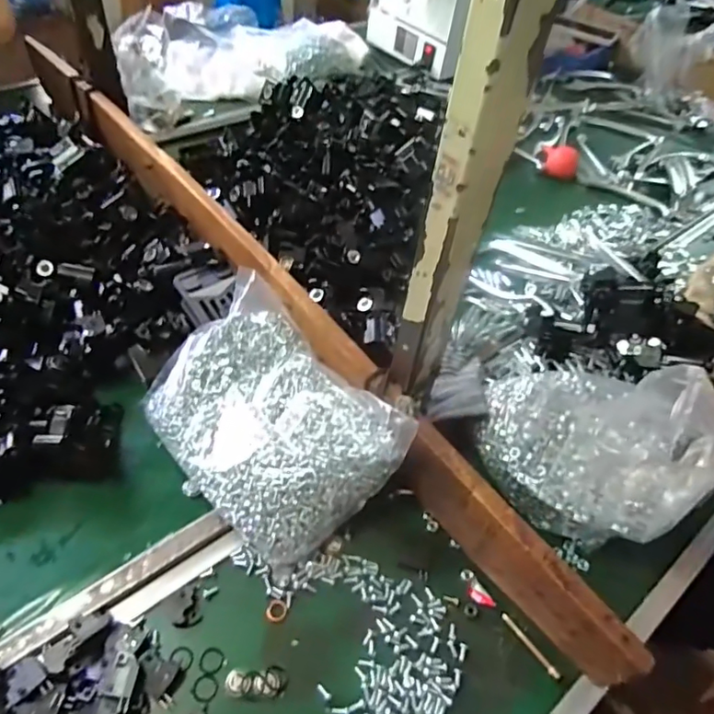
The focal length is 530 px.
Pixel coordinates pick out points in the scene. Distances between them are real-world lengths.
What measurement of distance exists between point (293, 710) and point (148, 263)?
48.8cm

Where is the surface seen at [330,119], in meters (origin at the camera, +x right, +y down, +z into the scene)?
(-0.044, -0.398, 0.891)

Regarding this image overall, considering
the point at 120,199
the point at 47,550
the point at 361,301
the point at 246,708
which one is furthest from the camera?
the point at 120,199

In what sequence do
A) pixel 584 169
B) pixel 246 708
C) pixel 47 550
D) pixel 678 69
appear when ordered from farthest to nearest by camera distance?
pixel 678 69
pixel 584 169
pixel 47 550
pixel 246 708

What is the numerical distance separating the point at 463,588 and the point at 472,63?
0.392m

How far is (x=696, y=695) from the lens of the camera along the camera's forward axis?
40.20 inches

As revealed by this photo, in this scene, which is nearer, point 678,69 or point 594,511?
point 594,511

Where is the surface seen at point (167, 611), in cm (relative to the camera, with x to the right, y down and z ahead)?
(-14.8, 19.9, 41.8)

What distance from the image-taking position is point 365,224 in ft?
2.344

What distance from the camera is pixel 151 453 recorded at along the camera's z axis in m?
0.515

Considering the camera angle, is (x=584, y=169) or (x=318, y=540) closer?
(x=318, y=540)

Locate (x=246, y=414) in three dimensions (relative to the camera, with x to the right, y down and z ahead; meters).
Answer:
(-0.100, 0.052, 0.480)

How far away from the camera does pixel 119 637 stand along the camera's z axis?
39.9cm

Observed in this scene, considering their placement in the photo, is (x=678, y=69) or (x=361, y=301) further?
(x=678, y=69)

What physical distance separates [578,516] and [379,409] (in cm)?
19.4

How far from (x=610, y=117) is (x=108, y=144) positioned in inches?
40.21

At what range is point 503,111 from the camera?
0.935 ft

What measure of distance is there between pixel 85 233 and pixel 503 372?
516 millimetres

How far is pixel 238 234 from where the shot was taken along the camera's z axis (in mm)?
576

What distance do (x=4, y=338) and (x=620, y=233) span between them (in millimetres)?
844

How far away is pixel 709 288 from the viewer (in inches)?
29.12

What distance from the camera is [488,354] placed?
0.629 m

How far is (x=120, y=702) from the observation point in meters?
0.369
